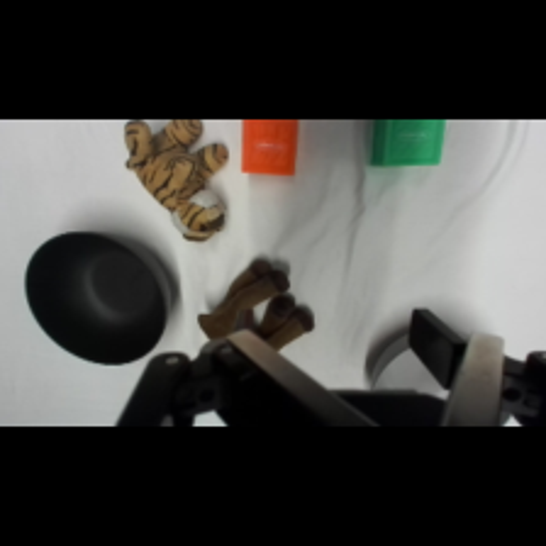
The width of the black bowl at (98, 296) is 0.184 m.
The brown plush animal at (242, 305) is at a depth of 0.373 m.
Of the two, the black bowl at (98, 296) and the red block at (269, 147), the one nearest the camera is the red block.
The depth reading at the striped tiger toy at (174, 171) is 0.309 m.
